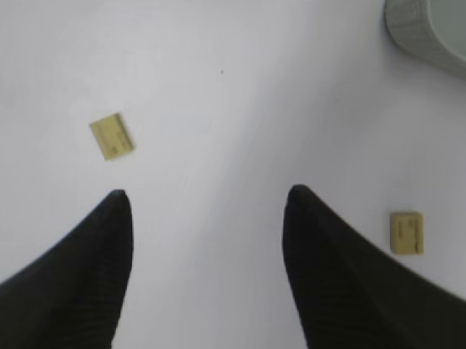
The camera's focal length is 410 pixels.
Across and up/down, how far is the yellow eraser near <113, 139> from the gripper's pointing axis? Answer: Left by 2.7 inches, then down by 2.4 inches.
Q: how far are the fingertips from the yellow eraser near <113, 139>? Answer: About 8.1 inches.
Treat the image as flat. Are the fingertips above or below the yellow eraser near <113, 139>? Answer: Below.
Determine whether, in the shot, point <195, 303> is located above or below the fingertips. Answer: Below.
